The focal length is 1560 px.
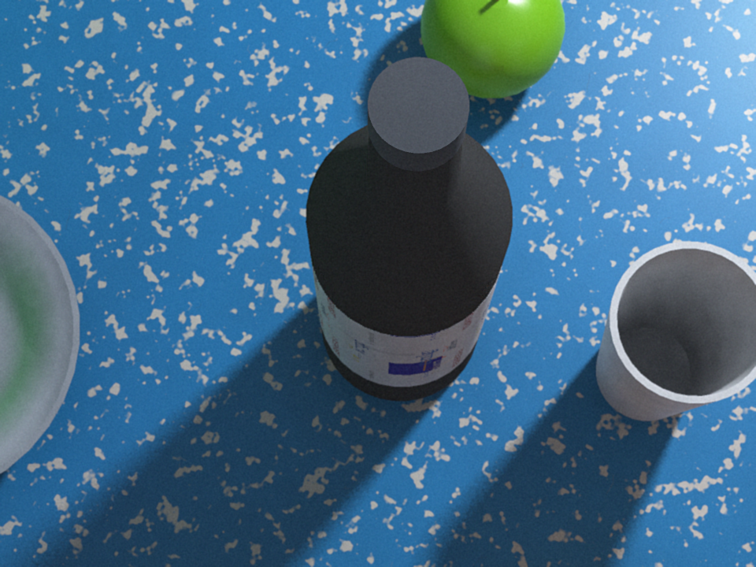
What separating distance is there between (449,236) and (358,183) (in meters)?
0.036

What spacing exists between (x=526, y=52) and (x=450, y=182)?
0.244 m

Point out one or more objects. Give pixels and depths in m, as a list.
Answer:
- bottle (407, 236): 0.524 m

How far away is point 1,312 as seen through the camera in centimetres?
74.6

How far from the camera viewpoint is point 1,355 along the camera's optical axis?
74.1 cm

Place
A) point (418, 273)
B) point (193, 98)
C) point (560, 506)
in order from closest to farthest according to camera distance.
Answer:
point (418, 273) → point (560, 506) → point (193, 98)

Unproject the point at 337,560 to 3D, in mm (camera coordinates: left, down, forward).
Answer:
(19, 129, 723)

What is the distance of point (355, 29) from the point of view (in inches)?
30.95

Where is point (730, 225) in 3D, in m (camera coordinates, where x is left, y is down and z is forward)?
(-0.173, -0.028, 0.762)

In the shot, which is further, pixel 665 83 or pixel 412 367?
pixel 665 83

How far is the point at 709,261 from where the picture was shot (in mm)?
652

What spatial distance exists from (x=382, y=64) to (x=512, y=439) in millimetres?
199

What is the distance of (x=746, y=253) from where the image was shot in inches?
29.89

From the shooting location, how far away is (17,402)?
2.397 ft

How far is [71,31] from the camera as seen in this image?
78.5 cm

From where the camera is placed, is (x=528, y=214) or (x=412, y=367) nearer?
(x=412, y=367)

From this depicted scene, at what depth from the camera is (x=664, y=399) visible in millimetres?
636

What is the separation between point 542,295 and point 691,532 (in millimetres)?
132
